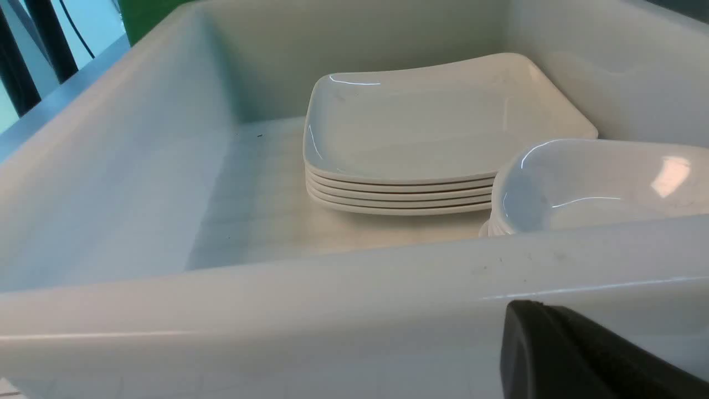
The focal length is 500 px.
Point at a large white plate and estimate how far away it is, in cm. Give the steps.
Pixel: (429, 125)
Edges: (304, 139), (573, 106)
Size in the image = √((573 − 304)² + (139 − 106)²) = 271 px
Actual size ≈ 22.9 cm
Depth = focal length × actual size ÷ size in the image = 500 × 22.9 ÷ 271 = 42.3 cm
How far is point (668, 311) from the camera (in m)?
0.14
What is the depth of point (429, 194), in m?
0.37
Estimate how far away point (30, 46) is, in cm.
87.5
